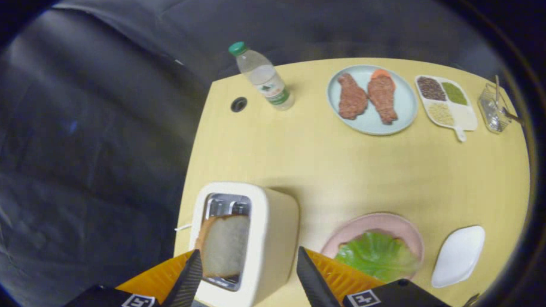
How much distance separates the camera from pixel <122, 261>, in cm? 48.9 centimetres or so.
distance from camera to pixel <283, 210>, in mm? Close to 274 millimetres.
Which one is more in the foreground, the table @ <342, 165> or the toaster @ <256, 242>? The toaster.
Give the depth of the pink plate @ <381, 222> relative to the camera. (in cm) Looks like 28.4 centimetres.
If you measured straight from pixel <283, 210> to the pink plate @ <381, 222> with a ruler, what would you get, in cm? Looks like 18.2 centimetres.
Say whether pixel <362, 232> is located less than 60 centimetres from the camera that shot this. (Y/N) Y
